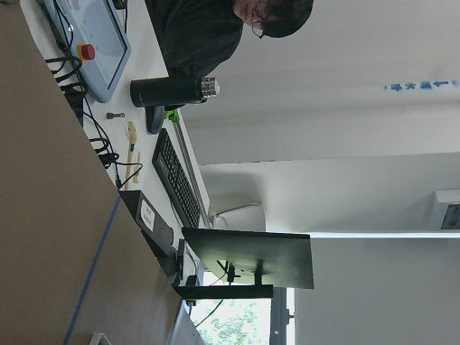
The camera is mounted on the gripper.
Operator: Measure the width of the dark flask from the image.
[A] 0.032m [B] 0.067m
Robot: B
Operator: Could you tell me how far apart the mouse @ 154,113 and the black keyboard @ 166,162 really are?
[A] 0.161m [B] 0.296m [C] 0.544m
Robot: A
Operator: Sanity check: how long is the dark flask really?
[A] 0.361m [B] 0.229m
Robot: B
